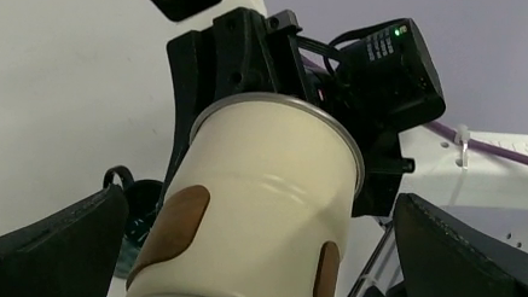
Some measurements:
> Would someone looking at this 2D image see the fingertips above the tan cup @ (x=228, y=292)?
Yes
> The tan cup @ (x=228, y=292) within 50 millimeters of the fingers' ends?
Yes
